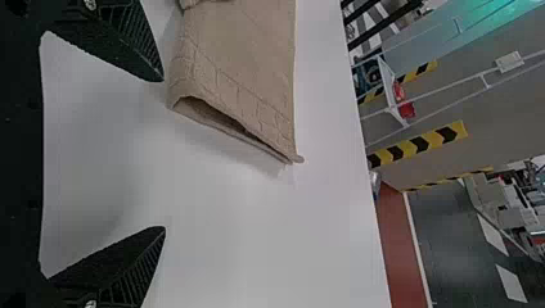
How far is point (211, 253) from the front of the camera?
21.7cm

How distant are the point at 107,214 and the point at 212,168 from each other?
0.091 m

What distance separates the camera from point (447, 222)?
3.748 meters

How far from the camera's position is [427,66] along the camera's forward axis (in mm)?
2292

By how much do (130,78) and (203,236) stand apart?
5.45 inches

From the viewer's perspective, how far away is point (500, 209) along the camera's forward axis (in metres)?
6.351

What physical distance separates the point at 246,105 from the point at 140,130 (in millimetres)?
112

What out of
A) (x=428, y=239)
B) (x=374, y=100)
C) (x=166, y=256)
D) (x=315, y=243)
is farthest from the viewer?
(x=428, y=239)

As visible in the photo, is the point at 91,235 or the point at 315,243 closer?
the point at 91,235

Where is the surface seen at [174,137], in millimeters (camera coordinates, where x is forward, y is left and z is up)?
(231, 85, 12)

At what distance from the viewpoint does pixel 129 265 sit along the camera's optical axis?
0.136 metres

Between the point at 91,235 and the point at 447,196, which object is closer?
the point at 91,235

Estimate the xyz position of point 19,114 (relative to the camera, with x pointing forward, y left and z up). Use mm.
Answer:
(89, 82, 12)

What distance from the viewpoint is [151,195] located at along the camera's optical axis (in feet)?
0.654

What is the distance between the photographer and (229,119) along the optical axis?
0.274 meters

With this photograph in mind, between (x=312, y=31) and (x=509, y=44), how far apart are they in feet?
6.938

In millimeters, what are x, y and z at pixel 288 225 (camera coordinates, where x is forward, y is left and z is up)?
(290, -12, -75)

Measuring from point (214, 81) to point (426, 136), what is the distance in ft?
7.038

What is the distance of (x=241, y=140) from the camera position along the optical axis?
286mm

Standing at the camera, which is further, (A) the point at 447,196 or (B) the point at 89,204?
(A) the point at 447,196

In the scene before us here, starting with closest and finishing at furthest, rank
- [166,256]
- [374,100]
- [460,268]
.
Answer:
[166,256], [374,100], [460,268]

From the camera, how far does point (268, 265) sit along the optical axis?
0.830 ft

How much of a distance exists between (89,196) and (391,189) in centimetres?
284.4
